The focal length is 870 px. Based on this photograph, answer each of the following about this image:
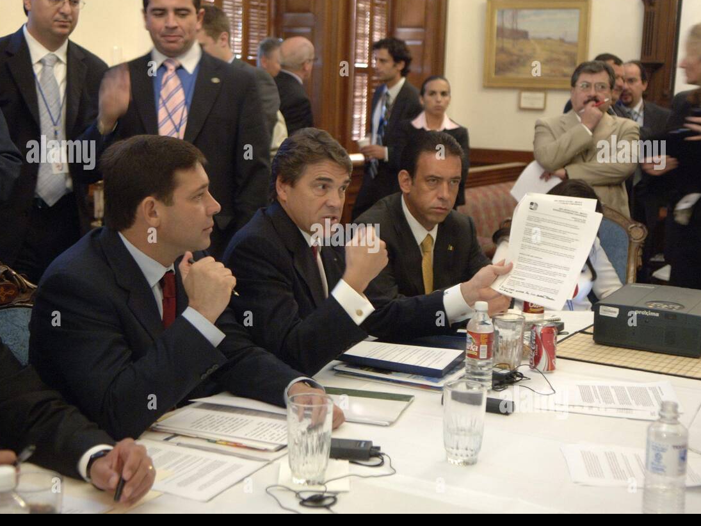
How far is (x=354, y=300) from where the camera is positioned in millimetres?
2258

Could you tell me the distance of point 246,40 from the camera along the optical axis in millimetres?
6692

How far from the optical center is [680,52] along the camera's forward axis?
816 cm

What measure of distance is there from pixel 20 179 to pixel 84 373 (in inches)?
61.5

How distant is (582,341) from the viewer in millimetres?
2873

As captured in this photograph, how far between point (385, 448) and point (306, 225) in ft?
3.11

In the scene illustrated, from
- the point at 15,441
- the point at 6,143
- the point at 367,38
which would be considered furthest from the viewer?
the point at 367,38

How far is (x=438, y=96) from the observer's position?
6.04 m

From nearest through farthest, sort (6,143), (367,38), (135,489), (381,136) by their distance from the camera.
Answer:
(135,489)
(6,143)
(381,136)
(367,38)

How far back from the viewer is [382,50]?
20.4 feet

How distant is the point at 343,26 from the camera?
7318 millimetres

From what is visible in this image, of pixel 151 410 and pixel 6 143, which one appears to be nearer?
pixel 151 410

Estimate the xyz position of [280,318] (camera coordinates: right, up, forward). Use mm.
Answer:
(-193, -154, 2405)

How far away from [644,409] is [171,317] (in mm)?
1201

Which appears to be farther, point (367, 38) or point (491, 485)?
point (367, 38)

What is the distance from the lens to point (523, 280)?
243cm

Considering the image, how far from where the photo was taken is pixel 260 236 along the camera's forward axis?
2.51 metres

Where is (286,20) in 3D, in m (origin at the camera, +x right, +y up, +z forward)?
(-0.52, 1.97, 7.10)

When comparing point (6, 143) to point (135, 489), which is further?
point (6, 143)

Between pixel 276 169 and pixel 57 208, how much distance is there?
1136 millimetres

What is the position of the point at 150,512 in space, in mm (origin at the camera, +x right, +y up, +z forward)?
(-346, -432, 1502)

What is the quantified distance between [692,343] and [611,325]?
0.81 ft

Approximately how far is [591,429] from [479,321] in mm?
412
